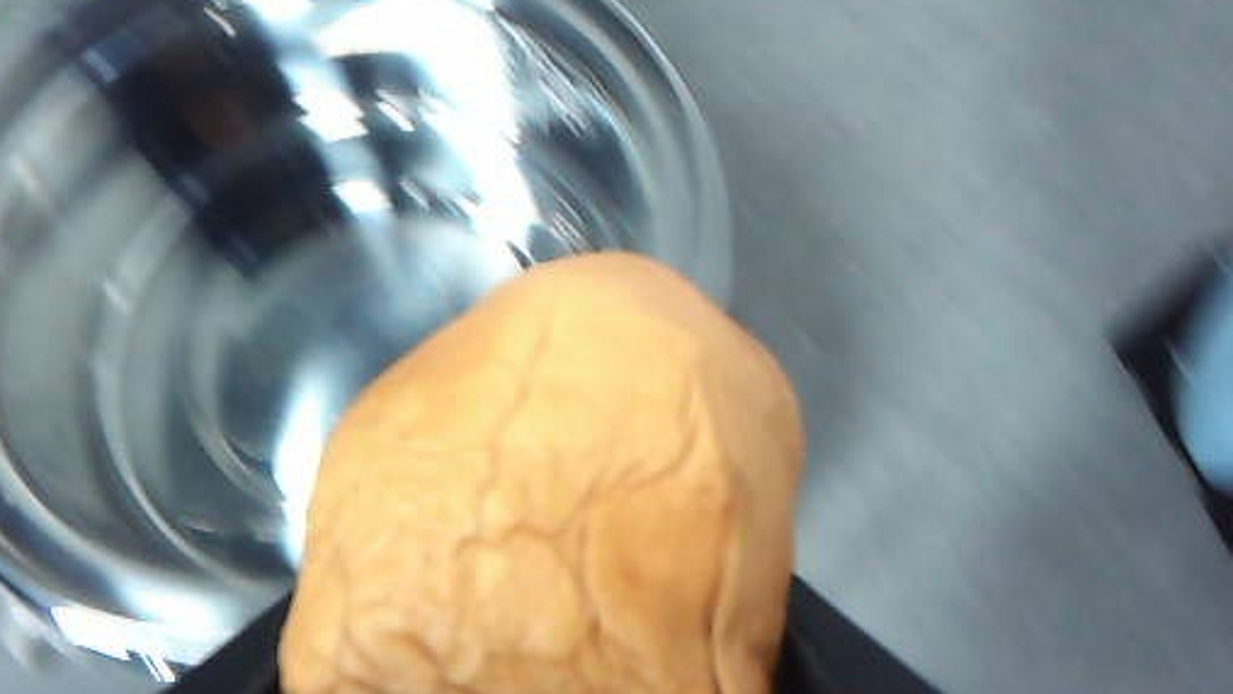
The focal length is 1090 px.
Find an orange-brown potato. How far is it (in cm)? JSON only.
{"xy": [552, 598], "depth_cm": 8.9}
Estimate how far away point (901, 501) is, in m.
0.409
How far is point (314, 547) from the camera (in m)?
0.098
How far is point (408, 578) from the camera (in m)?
0.091
